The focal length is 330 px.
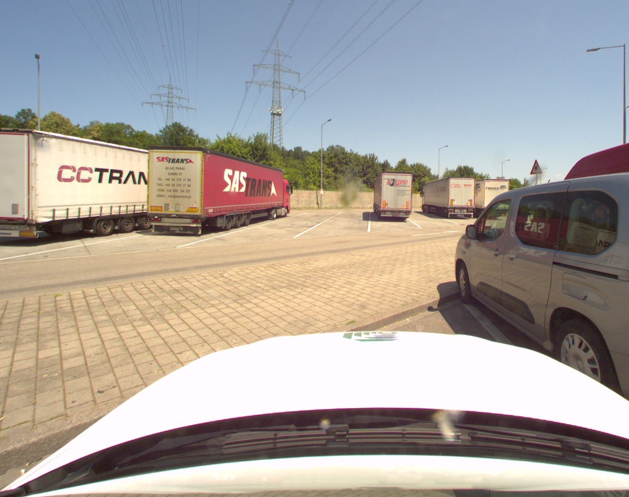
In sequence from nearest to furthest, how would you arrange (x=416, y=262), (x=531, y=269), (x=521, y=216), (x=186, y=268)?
(x=531, y=269) → (x=521, y=216) → (x=416, y=262) → (x=186, y=268)

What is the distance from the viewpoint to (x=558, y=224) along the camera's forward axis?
2544 millimetres

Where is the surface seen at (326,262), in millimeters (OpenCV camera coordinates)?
(329, 325, 8053)

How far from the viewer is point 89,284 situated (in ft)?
23.9

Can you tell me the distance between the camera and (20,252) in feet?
40.9

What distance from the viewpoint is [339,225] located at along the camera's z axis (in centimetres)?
2277

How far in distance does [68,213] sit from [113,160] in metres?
3.10

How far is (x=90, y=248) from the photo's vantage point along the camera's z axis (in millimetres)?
13237

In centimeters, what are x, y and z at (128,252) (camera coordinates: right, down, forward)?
(-607, 4, 1234)

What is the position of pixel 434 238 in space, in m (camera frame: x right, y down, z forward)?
(5.20, -0.37, 13.79)

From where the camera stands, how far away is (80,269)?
9.21m

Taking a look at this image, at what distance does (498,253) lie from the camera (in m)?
3.65

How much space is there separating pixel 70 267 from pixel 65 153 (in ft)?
22.1

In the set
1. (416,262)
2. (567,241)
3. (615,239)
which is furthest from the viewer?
(416,262)

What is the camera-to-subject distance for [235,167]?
1909cm

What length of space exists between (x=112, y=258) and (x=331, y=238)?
791 cm

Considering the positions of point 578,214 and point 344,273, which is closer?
point 578,214

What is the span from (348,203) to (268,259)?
43763 mm

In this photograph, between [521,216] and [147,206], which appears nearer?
[521,216]

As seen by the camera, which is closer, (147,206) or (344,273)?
(344,273)

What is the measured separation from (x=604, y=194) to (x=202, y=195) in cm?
1548

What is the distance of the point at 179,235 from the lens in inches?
664

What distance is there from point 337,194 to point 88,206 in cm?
3854
